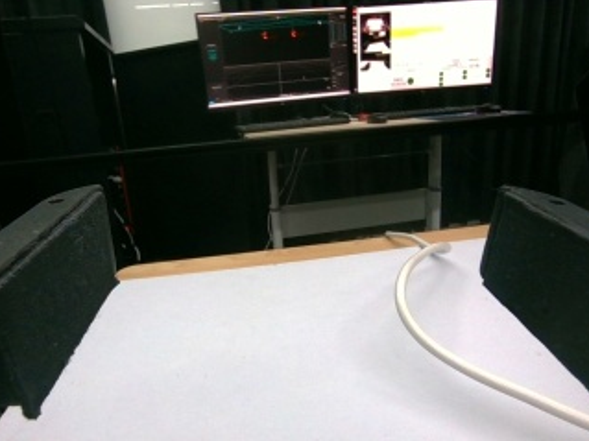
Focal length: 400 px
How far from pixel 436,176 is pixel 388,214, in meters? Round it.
Close to 0.29 meters.
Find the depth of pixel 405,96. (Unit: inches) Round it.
Maybe 87 inches.
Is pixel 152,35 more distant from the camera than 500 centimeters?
no
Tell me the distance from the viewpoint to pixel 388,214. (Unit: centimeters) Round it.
I'd say 205 centimeters.
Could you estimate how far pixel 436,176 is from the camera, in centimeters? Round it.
Looks like 196 centimeters.
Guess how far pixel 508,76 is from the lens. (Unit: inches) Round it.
I'd say 96 inches.
